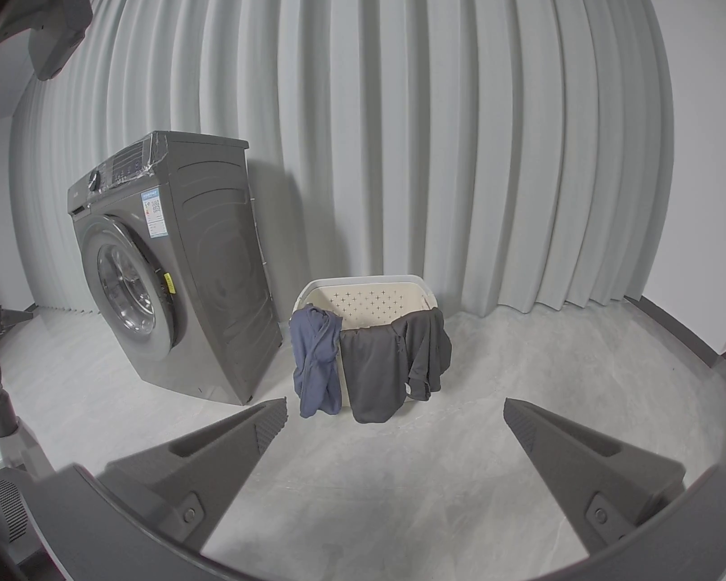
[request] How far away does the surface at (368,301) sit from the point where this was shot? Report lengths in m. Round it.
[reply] It's about 0.81 metres away.
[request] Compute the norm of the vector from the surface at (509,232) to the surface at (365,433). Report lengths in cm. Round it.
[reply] Best guess: 102 centimetres.
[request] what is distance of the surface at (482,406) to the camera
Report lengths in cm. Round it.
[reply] 66 centimetres.
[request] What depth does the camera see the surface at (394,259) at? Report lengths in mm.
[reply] 1016 millimetres, roughly.
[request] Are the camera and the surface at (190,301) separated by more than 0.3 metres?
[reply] Yes
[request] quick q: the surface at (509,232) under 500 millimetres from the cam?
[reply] No
